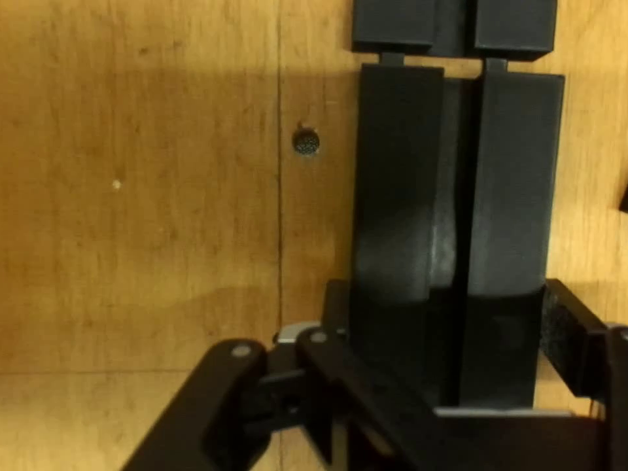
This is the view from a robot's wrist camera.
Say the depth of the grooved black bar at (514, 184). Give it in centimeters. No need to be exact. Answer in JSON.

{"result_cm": 15}

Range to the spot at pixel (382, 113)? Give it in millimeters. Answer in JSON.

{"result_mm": 146}

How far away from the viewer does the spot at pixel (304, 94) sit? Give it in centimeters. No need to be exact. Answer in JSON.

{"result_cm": 16}

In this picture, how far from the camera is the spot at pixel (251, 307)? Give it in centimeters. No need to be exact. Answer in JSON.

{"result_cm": 17}

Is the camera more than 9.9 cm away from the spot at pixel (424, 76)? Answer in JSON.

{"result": true}

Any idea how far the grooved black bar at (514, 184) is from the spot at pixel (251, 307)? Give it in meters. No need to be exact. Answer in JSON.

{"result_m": 0.10}

